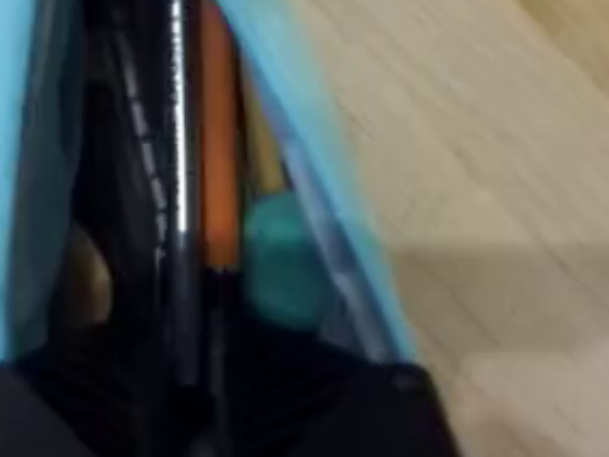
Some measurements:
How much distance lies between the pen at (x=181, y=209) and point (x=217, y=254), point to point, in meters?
0.017

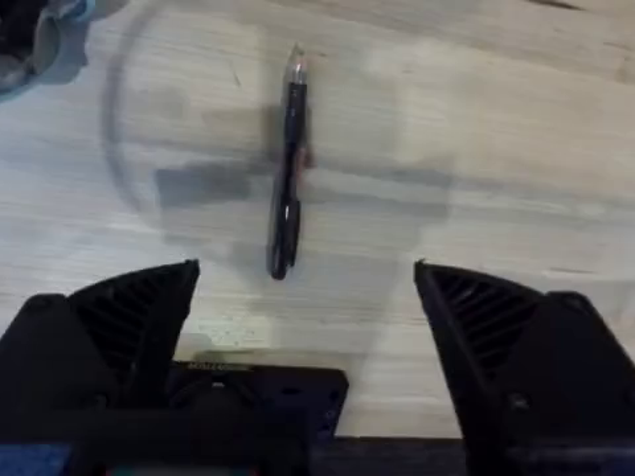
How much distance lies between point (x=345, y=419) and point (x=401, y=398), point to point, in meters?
0.049

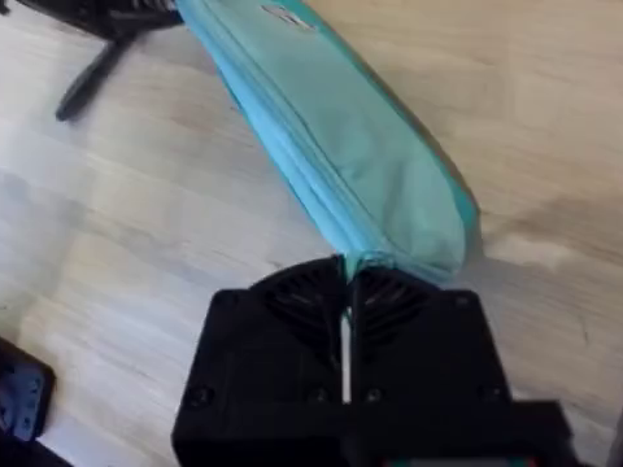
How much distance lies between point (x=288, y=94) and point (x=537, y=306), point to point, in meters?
0.189

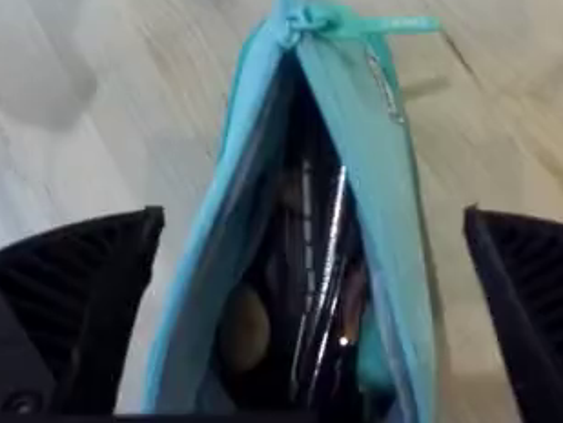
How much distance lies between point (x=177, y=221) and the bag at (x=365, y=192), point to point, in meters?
0.143

